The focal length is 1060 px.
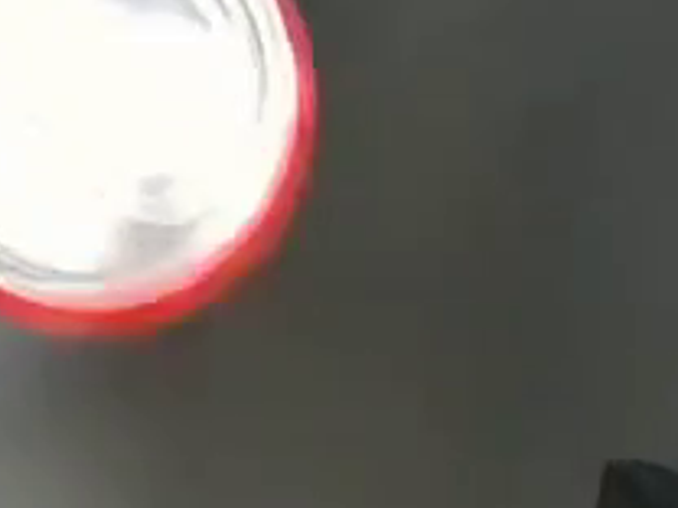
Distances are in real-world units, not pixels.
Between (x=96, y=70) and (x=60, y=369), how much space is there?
131mm

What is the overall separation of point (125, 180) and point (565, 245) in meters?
0.161

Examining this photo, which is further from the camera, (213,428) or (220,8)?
(213,428)

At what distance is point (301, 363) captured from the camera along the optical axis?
262mm

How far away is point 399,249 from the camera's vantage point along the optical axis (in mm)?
267

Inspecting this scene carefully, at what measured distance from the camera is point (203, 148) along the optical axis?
14.0cm

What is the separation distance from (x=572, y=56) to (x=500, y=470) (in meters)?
0.104

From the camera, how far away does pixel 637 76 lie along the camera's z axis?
278 mm

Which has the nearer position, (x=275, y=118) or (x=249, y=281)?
(x=275, y=118)

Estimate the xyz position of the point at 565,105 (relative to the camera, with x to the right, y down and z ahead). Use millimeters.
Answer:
(54, -36, 275)

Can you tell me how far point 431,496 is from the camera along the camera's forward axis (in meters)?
0.269

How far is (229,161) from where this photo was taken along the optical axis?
0.460 ft

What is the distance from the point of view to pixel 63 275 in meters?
0.137

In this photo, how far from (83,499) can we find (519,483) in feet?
0.361

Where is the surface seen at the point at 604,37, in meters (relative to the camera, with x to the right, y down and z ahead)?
(0.063, -0.053, 0.277)

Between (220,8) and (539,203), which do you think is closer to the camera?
(220,8)

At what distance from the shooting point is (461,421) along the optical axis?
0.887ft

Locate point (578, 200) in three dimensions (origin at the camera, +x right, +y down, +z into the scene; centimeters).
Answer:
(5.8, -1.3, 27.6)

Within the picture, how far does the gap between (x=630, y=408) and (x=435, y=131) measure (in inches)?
3.38

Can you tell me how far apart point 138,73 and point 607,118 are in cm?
16.7

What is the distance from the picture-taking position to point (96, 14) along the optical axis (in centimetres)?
13.6
